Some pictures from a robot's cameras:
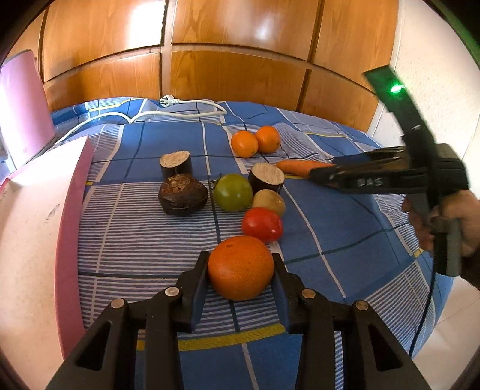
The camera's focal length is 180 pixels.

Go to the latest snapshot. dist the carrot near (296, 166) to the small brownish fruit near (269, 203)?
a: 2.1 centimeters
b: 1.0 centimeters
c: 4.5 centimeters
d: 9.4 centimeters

d

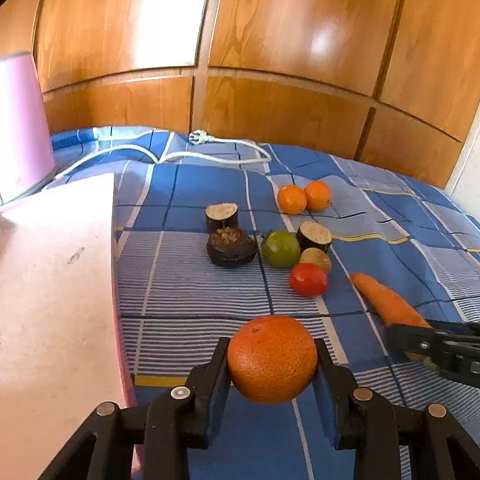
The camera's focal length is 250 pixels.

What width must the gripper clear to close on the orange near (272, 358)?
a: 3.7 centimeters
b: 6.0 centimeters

a

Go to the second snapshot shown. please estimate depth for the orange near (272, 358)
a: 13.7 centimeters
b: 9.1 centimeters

b

